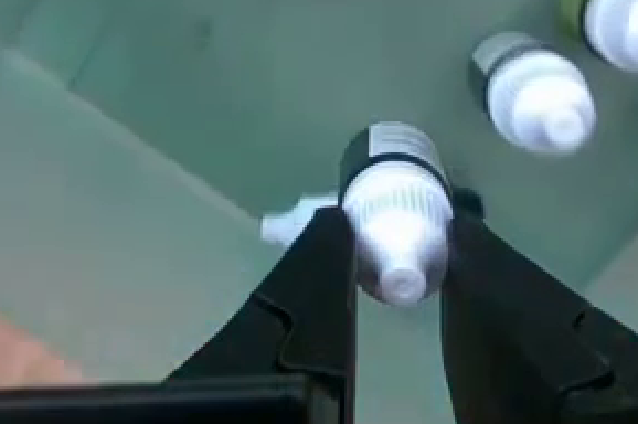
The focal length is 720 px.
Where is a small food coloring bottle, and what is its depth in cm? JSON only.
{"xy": [396, 199], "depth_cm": 10.0}
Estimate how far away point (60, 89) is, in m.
0.168
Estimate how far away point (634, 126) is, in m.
0.166
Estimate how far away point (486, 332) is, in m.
0.078
